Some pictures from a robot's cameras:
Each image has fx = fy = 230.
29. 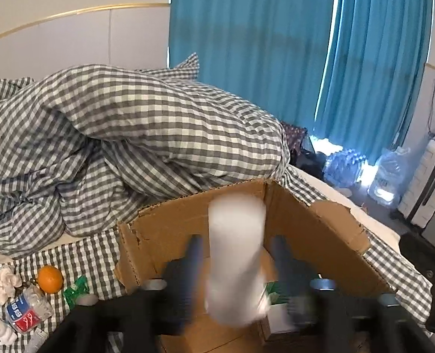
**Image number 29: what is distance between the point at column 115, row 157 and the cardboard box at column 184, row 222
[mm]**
approximately 189 mm

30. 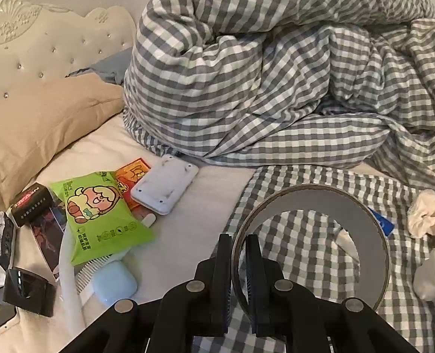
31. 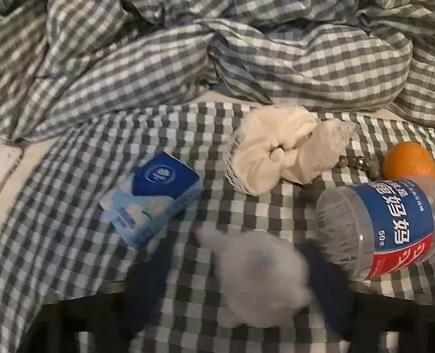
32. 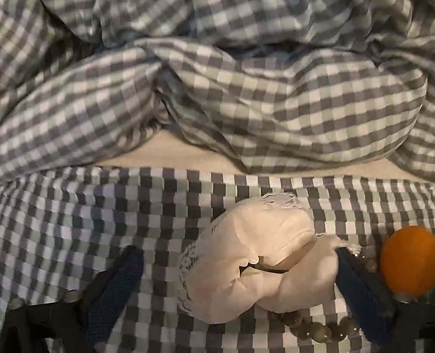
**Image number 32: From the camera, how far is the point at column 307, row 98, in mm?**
approximately 164 mm

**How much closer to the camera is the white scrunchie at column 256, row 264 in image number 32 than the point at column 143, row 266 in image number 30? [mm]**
134 mm

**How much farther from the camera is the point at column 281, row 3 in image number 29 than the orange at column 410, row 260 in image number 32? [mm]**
1257 mm

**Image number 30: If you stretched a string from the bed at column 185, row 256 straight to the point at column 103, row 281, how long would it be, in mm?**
approximately 99 mm

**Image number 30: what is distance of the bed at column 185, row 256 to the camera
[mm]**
approximately 253 mm

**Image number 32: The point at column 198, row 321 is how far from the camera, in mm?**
approximately 118 mm

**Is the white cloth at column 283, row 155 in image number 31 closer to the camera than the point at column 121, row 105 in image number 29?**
yes

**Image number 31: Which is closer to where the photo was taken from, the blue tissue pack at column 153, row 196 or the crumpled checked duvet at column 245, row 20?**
the blue tissue pack

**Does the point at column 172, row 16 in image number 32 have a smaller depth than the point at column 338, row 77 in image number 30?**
yes

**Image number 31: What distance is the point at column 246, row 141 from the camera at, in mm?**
approximately 167 mm

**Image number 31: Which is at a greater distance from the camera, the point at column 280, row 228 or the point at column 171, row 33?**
the point at column 171, row 33

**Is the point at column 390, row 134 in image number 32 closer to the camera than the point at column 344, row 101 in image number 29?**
yes

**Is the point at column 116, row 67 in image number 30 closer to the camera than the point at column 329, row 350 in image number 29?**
no

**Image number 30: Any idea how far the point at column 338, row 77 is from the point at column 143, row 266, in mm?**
approximately 382 mm

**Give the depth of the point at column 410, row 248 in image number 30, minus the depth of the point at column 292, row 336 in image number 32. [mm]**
105 mm

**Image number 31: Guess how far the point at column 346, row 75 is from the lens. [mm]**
approximately 207 mm

